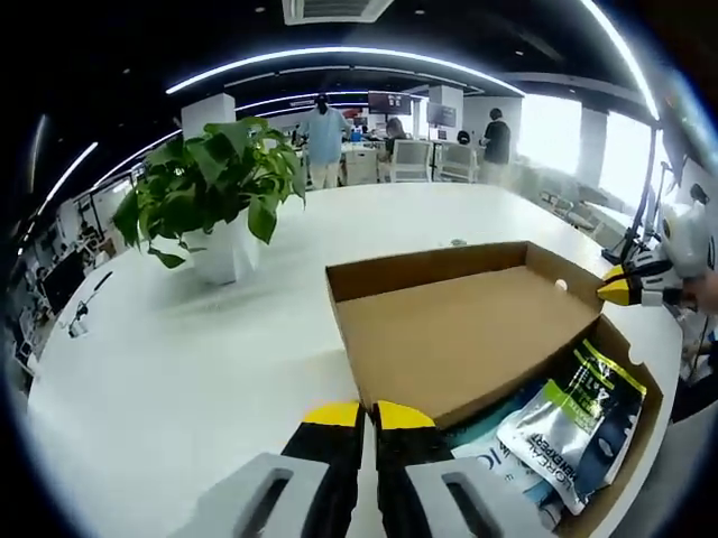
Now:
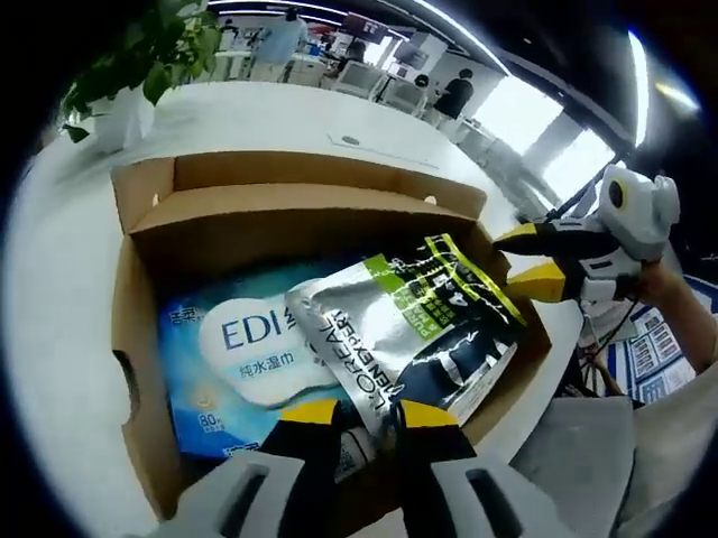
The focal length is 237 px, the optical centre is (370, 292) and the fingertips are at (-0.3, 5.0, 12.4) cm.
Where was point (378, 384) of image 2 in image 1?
[566, 473]
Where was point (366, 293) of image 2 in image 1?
[548, 413]
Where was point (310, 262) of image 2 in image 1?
[508, 403]
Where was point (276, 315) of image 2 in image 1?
[495, 450]
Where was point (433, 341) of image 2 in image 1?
[594, 433]
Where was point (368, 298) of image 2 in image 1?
[550, 416]
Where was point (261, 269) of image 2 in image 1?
[475, 417]
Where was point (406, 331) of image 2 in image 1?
[577, 432]
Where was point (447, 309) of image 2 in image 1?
[597, 405]
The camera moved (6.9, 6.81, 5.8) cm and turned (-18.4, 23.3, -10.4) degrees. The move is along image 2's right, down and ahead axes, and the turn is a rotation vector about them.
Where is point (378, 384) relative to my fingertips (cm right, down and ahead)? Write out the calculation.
Same point in image 1: (566, 473)
Lens distortion: too large to triangulate
Depth ~ 12.4 cm
Right of the camera ~ 0.5 cm
Down from the camera ~ 5.1 cm
From the fingertips = (right, down, depth) - fingertips = (0.5, 5.1, 12.4) - (-0.3, 5.0, 12.4) = (0.8, 0.1, 0.0) cm
If I closed now, would that point be between the fingertips? yes
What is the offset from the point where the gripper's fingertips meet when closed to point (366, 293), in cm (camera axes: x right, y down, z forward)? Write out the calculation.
Same point in image 1: (548, 413)
Lens distortion: too large to triangulate
Depth ~ 16.0 cm
Right of the camera = (x - centre x) * depth / focal length = (366 - 370) * 16.0 / 237 = -0.3 cm
Down from the camera = (y - centre y) * depth / focal length = (293 - 292) * 16.0 / 237 = 0.1 cm
From the fingertips = (right, down, depth) - fingertips = (-0.3, 0.1, 16.0) - (-0.3, 5.0, 12.4) = (0.0, -4.9, 3.6) cm
If I closed now, would that point be between the fingertips? no
